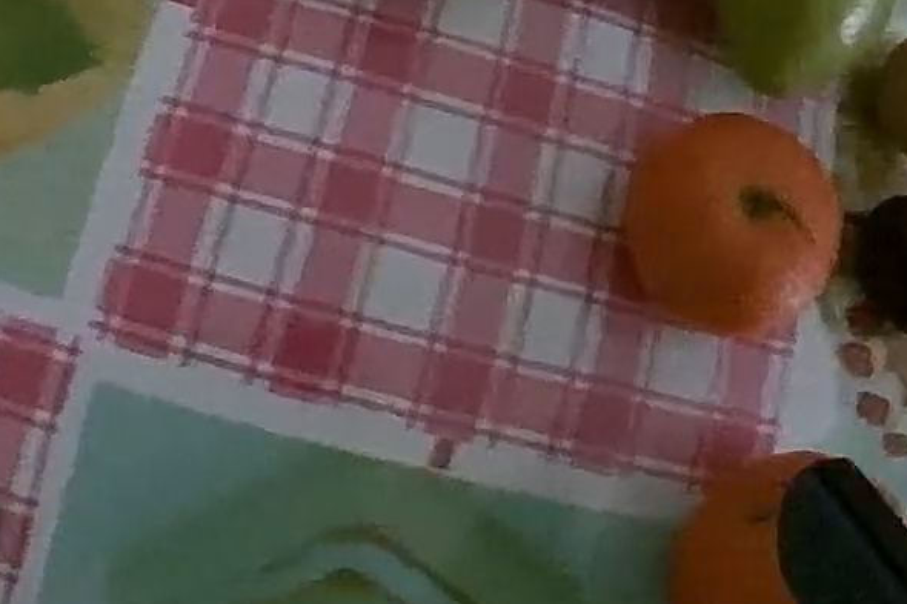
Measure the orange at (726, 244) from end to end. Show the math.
Actual size ≈ 3.6 cm
Edge pixels: (709, 333), (752, 116)
Size in pixels = √((752 − 709)² + (333 − 116)²) = 221 px
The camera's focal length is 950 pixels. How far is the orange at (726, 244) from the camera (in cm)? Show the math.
Distance = focal length × actual size / size in pixels = 950 × 3.6 / 221 = 15.5 cm
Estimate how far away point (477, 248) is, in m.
0.16
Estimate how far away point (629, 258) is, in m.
0.17
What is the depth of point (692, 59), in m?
0.18
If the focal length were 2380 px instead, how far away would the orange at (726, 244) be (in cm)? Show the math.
Distance = focal length × actual size / size in pixels = 2380 × 3.6 / 221 = 38.8 cm
